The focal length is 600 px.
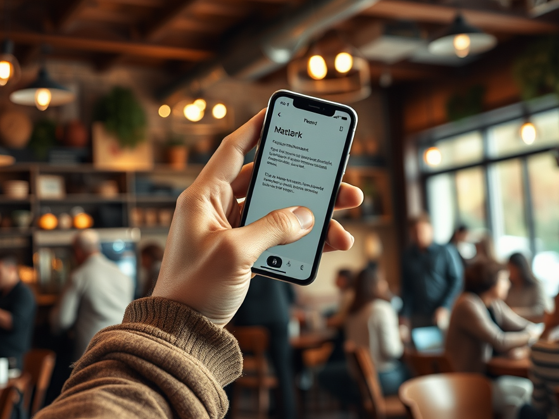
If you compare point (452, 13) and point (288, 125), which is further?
point (452, 13)

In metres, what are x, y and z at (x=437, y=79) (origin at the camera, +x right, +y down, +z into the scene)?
(2.26, -1.87, 8.55)

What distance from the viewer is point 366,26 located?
636 centimetres

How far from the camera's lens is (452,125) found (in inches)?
332

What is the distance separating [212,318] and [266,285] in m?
4.23

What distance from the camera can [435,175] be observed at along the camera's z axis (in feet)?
29.7

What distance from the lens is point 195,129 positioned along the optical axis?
6.99 metres

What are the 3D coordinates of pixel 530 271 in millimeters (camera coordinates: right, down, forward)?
(2164, 537, 5122)

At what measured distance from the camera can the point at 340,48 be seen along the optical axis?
479cm

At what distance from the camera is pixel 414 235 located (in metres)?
5.82

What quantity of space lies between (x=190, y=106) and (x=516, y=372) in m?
3.88

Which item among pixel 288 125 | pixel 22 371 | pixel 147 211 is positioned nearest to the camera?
pixel 288 125

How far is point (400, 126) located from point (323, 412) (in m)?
4.84

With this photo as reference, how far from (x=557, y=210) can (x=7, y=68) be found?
6129mm

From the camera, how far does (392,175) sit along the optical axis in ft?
30.9

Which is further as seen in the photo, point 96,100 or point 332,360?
point 96,100

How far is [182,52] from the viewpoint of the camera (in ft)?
22.4

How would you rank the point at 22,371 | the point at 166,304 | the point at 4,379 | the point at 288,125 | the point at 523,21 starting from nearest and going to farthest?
the point at 166,304, the point at 288,125, the point at 4,379, the point at 22,371, the point at 523,21

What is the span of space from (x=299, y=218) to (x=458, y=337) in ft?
10.6

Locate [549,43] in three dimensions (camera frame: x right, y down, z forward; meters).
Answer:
(3.00, -1.85, 6.60)

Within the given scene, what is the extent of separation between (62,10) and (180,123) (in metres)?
1.69

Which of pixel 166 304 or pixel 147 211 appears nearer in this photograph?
pixel 166 304

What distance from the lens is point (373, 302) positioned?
177 inches
